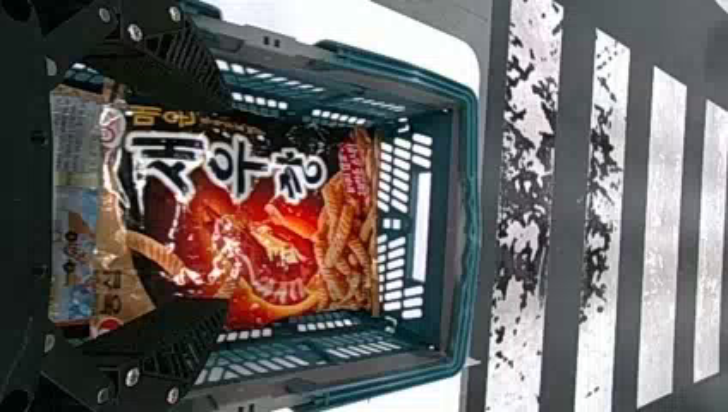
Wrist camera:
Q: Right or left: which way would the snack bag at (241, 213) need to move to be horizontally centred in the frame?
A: Right.
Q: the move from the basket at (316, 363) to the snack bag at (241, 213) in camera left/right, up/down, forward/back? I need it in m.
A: 0.055 metres to the left, then 0.098 metres up, then 0.015 metres forward.
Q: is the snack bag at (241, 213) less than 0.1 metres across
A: No.
